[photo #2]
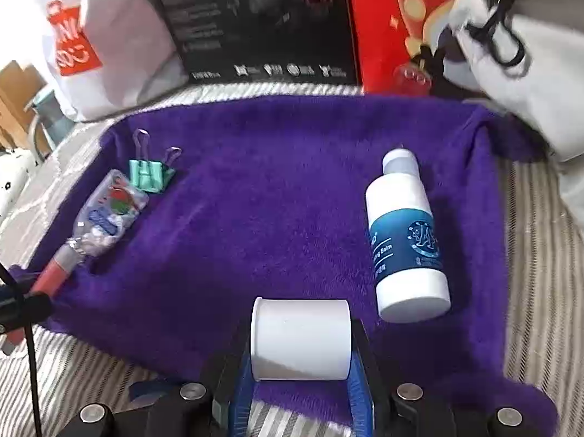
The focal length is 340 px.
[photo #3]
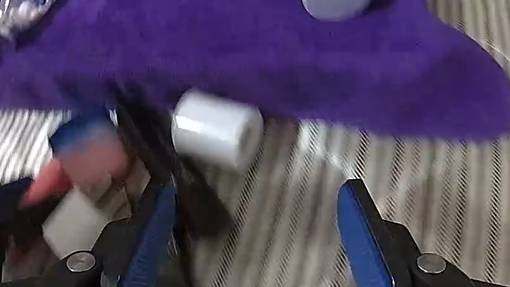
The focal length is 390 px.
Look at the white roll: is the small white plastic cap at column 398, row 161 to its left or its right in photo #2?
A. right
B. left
A. right
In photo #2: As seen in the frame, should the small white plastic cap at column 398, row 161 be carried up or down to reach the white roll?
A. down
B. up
A. down
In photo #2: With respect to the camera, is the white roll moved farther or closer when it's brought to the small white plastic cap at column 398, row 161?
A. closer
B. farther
B. farther
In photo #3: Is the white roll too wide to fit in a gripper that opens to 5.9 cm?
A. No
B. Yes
A. No
